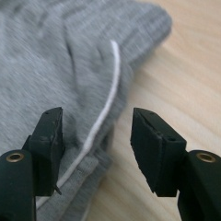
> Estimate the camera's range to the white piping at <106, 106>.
About 0.093 metres.
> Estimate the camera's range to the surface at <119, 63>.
About 0.096 metres.
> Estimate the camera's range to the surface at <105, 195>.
About 0.122 metres.
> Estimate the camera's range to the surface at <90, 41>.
About 0.118 metres.
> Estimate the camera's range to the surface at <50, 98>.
About 0.114 metres.
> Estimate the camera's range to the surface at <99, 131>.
About 0.095 metres.
